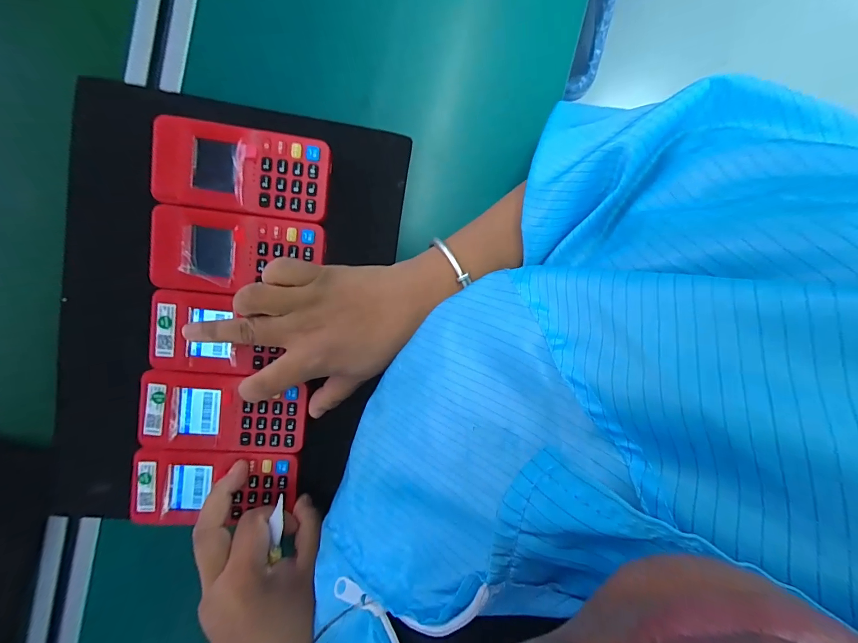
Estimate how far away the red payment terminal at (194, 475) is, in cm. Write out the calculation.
Edge pixels: (131, 487), (297, 492)
True size ≈ 13.2 cm
Apparent size = √((297 − 131)² + (492 − 487)²) = 166 px
Focal length ≈ 360 px
Distance = focal length × true size / apparent size = 360 × 13.2 / 166 = 28.6 cm
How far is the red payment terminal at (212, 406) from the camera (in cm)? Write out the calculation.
Edge pixels: (138, 406), (306, 420)
True size ≈ 13.2 cm
Apparent size = √((306 − 138)² + (420 − 406)²) = 169 px
Distance = focal length × true size / apparent size = 360 × 13.2 / 169 = 28.1 cm
